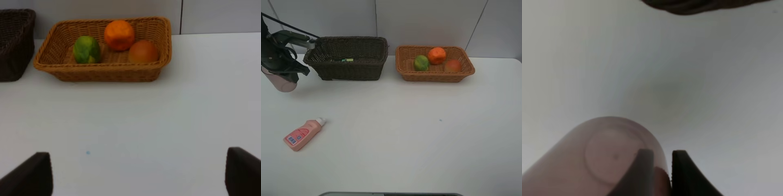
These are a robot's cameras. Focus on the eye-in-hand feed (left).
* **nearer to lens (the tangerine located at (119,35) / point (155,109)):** point (155,109)
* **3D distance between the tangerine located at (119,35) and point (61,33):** 15.3 centimetres
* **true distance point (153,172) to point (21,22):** 46.7 centimetres
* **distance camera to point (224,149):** 42.0 centimetres
